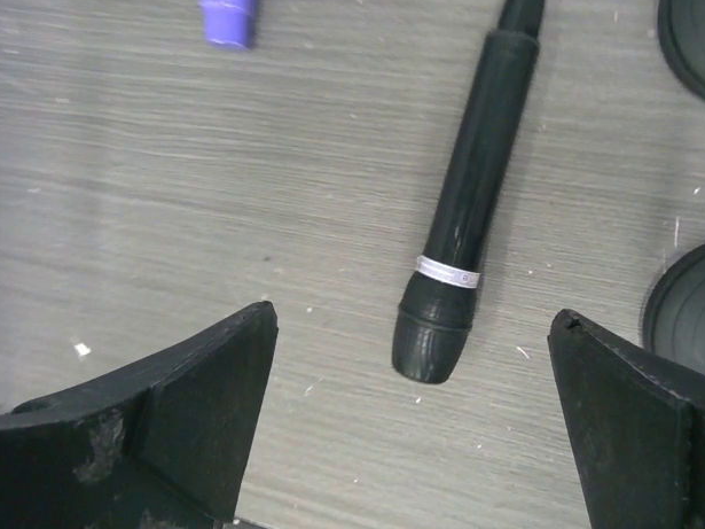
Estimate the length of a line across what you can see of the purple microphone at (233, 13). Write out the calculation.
Real size ≈ 3.0 cm
Edges: (203, 13), (253, 13)
Size in the image = 253 − 203 = 50 px
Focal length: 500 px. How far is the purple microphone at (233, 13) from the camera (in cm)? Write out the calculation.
Depth = focal length × real size / size in the image = 500 × 3.0 / 50 = 30.0 cm
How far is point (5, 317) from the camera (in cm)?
39.6
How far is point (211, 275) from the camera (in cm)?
35.1
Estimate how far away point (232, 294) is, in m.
0.349
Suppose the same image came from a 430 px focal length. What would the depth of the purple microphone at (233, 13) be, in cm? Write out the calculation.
Depth = focal length × real size / size in the image = 430 × 3.0 / 50 = 25.8 cm
